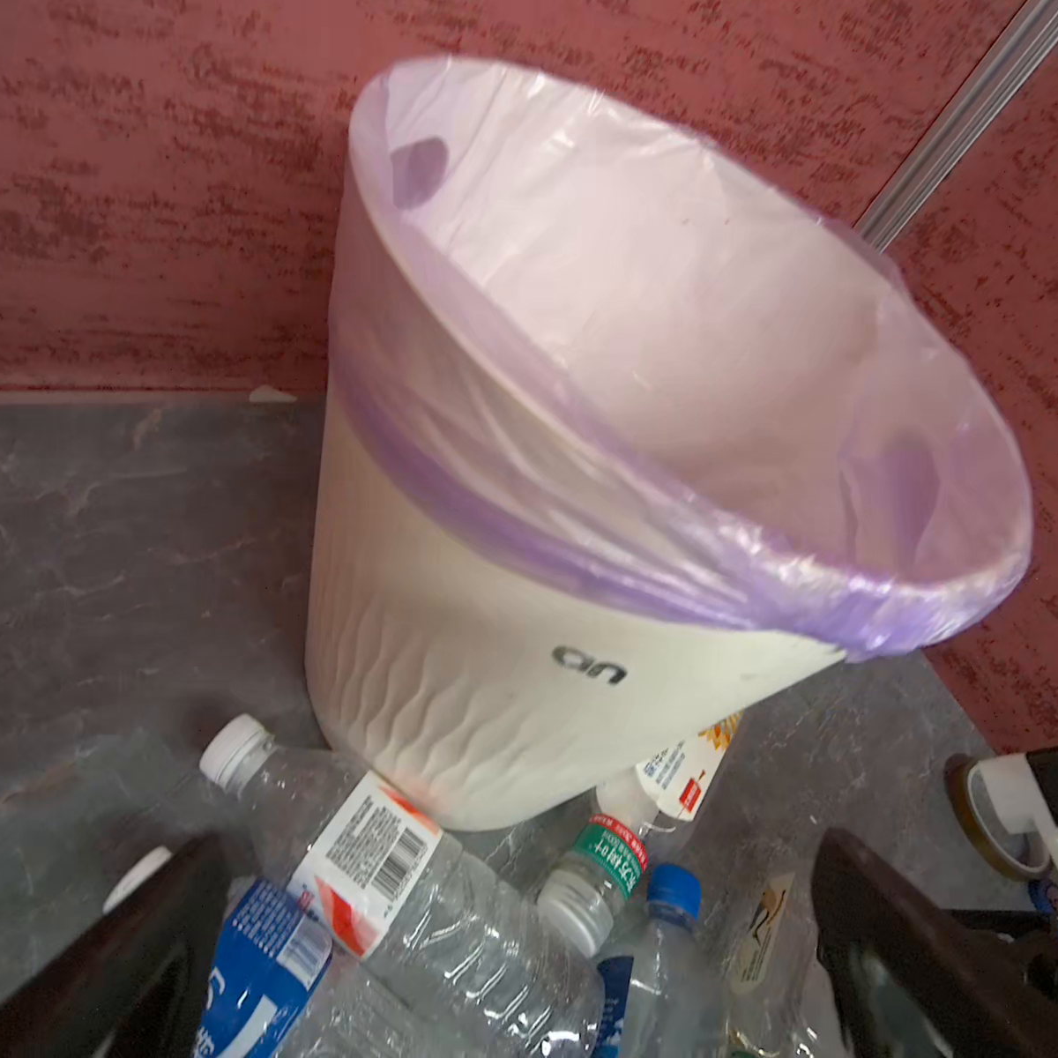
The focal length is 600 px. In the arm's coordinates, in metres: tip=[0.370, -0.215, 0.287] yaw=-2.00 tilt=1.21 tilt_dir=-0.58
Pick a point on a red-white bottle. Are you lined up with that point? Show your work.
Red-white bottle: at (377, 853)
Where the gripper would land, going straight down: (326, 1004)
Error right in the image ≈ 0.013 m
Error up in the image ≈ 0.053 m
Image right, in the arm's axes = (cos(yaw), sin(yaw)) = (cos(-2.00), sin(-2.00)) = (-0.416, -0.909)
Image up, in the arm's axes = (-sin(yaw), cos(yaw)) = (0.909, -0.416)
Move = error right · image right + error up · image up = 0.013 · (-0.416, -0.909) + 0.053 · (0.909, -0.416) = (0.043, -0.034) m
New position = tip + move = (0.370, -0.215) + (0.043, -0.034) = (0.413, -0.249) m
Length of the move = √(0.043² + (-0.034)²) = 0.055 m
Lined up (within 0.02 m)? 0.055 ≥ 0.02, so no
